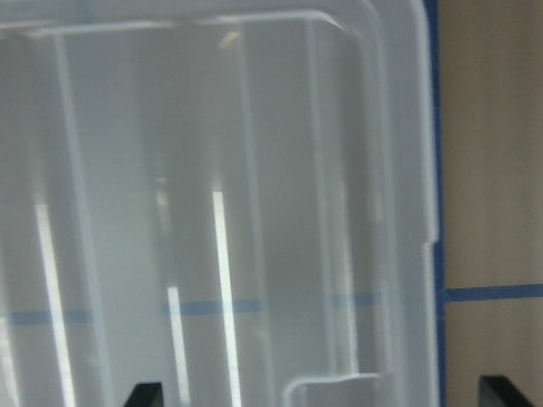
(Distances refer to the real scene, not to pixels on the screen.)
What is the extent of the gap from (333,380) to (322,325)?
0.148ft

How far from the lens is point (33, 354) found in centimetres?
38.6

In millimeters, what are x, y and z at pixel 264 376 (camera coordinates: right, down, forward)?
(-5, 131, 390)

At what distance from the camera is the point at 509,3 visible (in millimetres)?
352

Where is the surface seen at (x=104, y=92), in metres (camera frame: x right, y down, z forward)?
(-0.115, -0.077, 0.359)

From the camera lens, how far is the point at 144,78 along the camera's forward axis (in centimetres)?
35.8

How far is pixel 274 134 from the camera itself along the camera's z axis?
364 mm

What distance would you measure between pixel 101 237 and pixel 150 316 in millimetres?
68

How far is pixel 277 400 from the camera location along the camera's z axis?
0.393 metres

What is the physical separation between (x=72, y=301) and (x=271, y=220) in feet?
0.516

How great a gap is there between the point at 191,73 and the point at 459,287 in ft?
0.814

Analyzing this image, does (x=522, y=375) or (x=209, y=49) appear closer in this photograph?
(x=209, y=49)

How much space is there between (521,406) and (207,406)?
12.15 inches

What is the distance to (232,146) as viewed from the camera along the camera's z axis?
1.198 ft

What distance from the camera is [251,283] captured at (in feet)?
1.246

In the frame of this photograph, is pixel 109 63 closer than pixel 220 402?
Yes

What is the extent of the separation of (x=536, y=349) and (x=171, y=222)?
0.291 m

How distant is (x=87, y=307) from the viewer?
0.381m

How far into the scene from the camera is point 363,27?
13.93 inches

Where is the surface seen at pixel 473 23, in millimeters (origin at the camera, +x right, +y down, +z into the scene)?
(139, -124, 354)

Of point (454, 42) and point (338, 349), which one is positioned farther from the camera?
point (338, 349)
